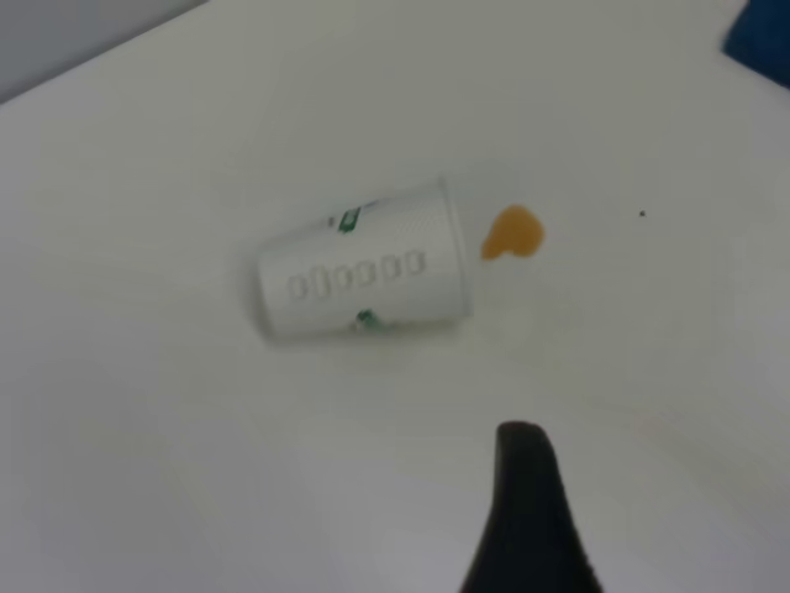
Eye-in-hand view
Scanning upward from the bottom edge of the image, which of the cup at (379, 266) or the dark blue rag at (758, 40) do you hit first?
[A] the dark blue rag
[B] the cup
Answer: B
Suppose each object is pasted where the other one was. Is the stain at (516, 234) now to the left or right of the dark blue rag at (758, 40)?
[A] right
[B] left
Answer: A
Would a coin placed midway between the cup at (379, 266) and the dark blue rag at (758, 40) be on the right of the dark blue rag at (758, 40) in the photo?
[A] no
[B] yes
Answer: A
